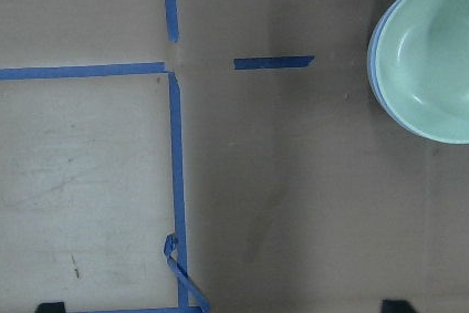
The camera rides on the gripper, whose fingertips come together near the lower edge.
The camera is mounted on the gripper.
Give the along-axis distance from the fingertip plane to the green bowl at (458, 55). 12.3in.
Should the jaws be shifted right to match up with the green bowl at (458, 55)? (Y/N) Y.
